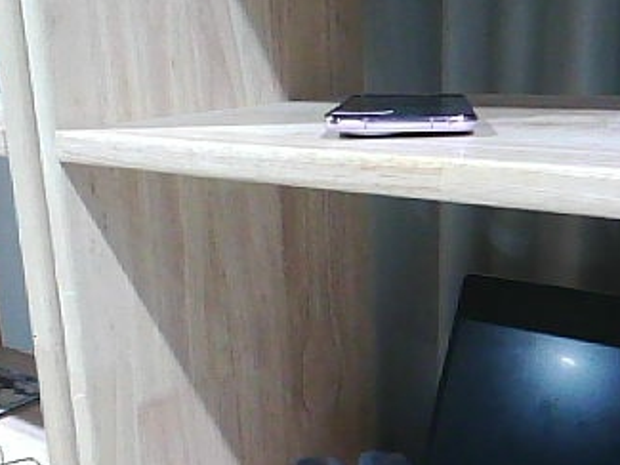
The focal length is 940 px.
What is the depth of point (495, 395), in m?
0.665
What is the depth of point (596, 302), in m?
0.637
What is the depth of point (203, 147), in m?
0.458
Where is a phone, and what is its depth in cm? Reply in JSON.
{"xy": [365, 115], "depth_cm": 45.1}
